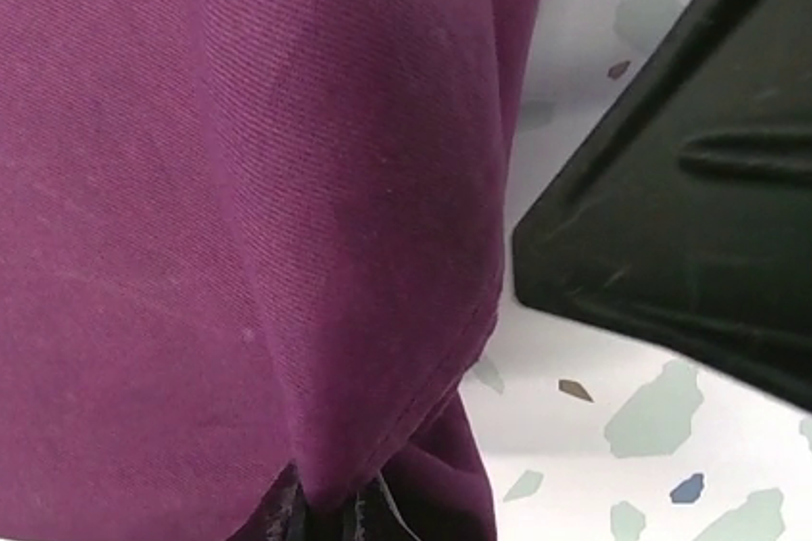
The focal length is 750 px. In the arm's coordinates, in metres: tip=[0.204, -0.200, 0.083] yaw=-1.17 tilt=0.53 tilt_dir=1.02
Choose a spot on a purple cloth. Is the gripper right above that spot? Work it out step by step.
Purple cloth: pixel (127, 165)
Where the gripper would land: (335, 473)
Error right in the picture: about -0.039 m
Error up in the picture: about 0.058 m
Picture right, in the arm's axes = (cos(yaw), sin(yaw)) = (cos(-1.17), sin(-1.17)) = (0.390, -0.921)
Picture up, in the arm's axes = (-sin(yaw), cos(yaw)) = (0.921, 0.390)
Move = error right * picture right + error up * picture up = -0.039 * (0.390, -0.921) + 0.058 * (0.921, 0.390) = (0.038, 0.059) m
Target = tip + move = (0.204, -0.200) + (0.038, 0.059) = (0.242, -0.141) m
Distance to move = sqrt(0.038^2 + 0.059^2) = 0.070 m
Lined up (within 0.02 m)? 0.070 >= 0.02, so no
